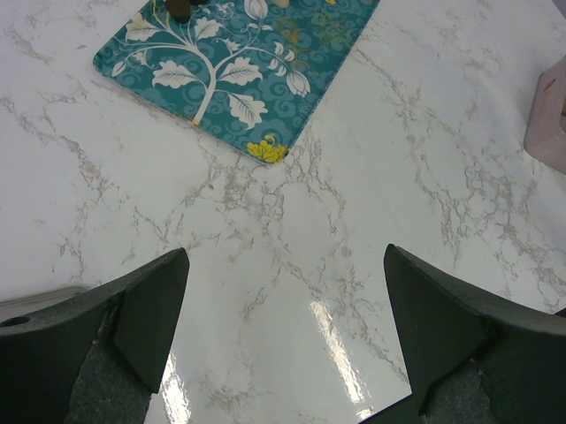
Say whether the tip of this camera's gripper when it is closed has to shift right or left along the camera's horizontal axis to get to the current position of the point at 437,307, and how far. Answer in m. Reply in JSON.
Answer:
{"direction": "right", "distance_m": 0.043}

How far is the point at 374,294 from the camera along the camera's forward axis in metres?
0.399

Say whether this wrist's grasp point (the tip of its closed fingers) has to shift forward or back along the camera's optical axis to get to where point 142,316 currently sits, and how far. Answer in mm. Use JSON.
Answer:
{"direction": "back", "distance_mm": 45}

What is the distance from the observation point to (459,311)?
0.082 metres

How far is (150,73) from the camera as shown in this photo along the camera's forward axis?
0.436 m

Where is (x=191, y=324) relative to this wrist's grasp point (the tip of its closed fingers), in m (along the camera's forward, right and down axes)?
(0.205, -0.097, 0.096)

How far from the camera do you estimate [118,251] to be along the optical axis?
365 mm

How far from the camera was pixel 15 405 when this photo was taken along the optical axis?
60 millimetres

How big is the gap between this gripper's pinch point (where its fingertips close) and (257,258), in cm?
24.4

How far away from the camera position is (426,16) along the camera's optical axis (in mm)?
568

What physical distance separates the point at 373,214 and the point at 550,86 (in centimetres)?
36.8

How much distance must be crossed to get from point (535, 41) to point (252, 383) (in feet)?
2.338

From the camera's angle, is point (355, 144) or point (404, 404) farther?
point (355, 144)

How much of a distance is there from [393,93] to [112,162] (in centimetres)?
38.8

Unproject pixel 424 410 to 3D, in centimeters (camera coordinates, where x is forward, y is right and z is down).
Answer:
(10.5, 4.2, 6.1)

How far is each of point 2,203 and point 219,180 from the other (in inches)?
8.94

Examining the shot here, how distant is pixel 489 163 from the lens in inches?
19.35

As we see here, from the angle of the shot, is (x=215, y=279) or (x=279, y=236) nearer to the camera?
(x=215, y=279)

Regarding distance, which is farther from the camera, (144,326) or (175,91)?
(175,91)

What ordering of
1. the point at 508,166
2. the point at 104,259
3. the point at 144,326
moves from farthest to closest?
1. the point at 508,166
2. the point at 104,259
3. the point at 144,326

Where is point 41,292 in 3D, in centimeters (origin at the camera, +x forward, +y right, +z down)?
(33.9, -24.5, 7.9)

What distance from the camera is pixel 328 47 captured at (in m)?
0.502

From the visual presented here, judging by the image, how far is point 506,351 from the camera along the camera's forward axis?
0.065m

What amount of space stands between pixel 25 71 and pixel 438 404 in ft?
1.728

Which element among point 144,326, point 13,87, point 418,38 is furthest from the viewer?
point 418,38

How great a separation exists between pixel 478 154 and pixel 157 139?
438 mm

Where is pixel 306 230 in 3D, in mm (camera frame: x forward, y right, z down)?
(410, 22, 20)
